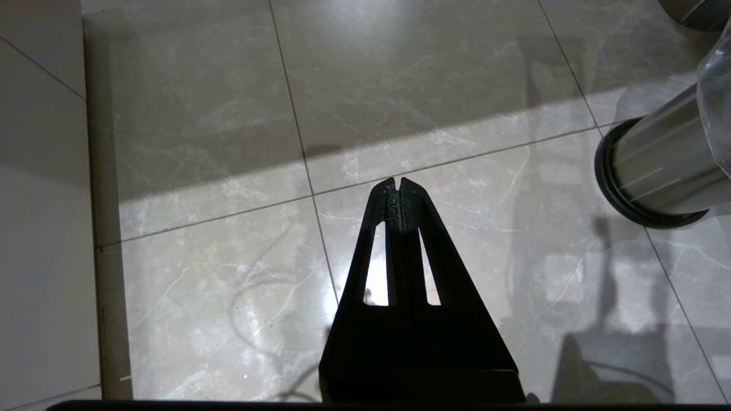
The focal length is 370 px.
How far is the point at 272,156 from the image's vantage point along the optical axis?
0.77 m

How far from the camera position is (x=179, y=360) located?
0.66 m

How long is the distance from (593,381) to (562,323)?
104 millimetres

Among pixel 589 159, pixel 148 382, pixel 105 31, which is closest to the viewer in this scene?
pixel 148 382

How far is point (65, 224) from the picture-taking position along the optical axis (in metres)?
0.56

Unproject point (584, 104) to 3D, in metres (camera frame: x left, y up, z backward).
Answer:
(-0.472, 0.229, -0.806)

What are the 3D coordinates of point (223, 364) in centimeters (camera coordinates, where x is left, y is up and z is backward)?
(25.2, -27.1, -65.1)

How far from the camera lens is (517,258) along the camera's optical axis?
708mm

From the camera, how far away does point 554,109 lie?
2.635 ft

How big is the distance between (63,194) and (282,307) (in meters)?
0.39

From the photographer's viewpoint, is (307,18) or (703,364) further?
(307,18)

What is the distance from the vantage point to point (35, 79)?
56.7cm

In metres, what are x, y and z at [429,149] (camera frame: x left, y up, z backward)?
(-0.131, 0.126, -0.775)

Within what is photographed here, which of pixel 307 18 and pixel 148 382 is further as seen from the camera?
pixel 307 18

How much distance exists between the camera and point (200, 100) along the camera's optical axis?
805 millimetres

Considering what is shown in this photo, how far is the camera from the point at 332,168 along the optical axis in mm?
761

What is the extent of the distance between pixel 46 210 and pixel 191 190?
242 millimetres

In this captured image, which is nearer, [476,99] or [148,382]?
[148,382]

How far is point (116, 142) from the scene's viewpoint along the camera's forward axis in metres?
0.77

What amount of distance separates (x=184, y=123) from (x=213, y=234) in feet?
0.84

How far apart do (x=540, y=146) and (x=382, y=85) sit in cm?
35.9

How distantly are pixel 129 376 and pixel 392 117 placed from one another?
0.70 metres

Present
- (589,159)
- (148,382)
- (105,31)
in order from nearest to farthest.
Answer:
(148,382) → (589,159) → (105,31)
